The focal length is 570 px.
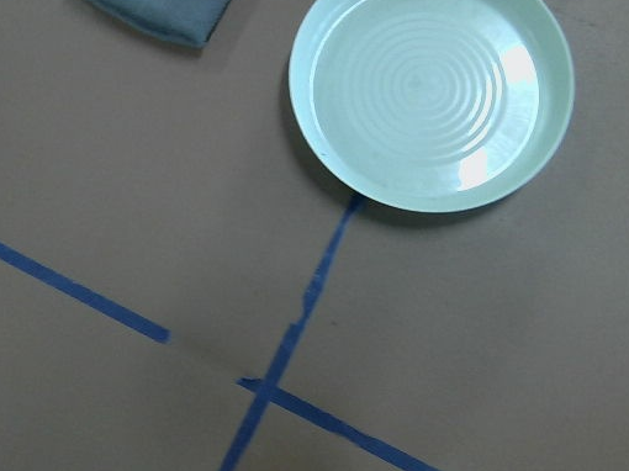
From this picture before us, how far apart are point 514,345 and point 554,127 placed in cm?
14.4

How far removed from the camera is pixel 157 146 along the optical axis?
0.40 metres

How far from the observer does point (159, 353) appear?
1.210ft

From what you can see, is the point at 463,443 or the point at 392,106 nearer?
the point at 463,443

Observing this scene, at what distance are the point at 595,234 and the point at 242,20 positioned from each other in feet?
0.93

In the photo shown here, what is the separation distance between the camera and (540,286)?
0.37 meters

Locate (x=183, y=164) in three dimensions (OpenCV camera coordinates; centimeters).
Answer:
(-9.1, -4.9, 39.2)

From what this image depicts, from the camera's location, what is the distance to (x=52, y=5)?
0.42m

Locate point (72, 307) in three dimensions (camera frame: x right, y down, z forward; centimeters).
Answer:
(-16.2, 4.8, 37.5)

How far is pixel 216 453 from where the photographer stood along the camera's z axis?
0.36m

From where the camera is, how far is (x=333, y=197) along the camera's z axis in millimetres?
386

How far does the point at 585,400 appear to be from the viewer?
0.36 m

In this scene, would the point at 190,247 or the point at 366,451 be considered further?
the point at 190,247

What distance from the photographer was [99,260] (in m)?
0.38

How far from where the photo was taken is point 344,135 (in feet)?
1.27

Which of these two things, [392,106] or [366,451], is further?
[392,106]

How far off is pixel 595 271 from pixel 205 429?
269mm

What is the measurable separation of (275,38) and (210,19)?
48 mm

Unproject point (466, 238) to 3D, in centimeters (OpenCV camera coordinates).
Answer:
(10.0, 0.2, 38.0)

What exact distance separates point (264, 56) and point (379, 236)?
0.501ft

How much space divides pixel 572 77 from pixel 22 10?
15.48 inches
